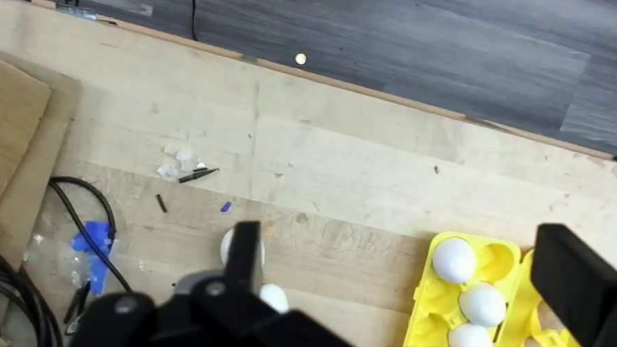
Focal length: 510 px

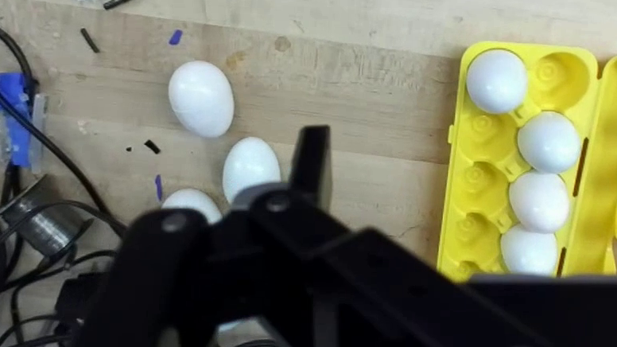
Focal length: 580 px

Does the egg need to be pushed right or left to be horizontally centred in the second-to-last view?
left
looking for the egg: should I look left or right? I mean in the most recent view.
left
